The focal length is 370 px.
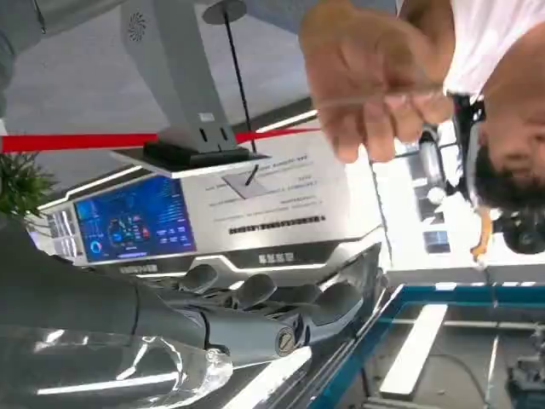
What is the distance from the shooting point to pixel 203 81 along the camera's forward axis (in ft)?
4.002

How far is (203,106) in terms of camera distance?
1184 millimetres

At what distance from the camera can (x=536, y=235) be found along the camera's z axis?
148.9 cm

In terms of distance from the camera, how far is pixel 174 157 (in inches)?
44.35

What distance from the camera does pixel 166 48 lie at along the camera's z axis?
113.2 centimetres

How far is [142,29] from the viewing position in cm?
116.4

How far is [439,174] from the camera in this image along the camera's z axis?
1706mm

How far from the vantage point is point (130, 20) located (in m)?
1.189

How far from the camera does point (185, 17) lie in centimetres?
122.9
